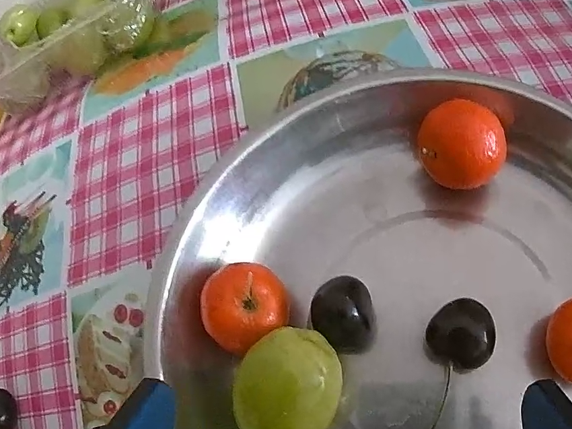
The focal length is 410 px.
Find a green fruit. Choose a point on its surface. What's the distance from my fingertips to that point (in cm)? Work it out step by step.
Where the fingertips would meet: at (348, 377), depth ≈ 12.9 cm
Green fruit: at (289, 380), depth ≈ 13.5 cm
Ahead = object depth - fingertip depth = 13.5 - 12.9 = 0.6 cm
Right of the fingertips ≈ -2.0 cm
Down from the fingertips ≈ 0.3 cm
Total distance = sqrt(ahead^2 + right^2 + down^2) = sqrt(0.6^2 + (-2.0)^2 + 0.3^2) = 2.1 cm
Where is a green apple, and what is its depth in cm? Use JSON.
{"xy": [53, 18], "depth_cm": 27.3}
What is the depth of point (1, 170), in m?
0.25
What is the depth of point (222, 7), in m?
0.28
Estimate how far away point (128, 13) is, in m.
0.23
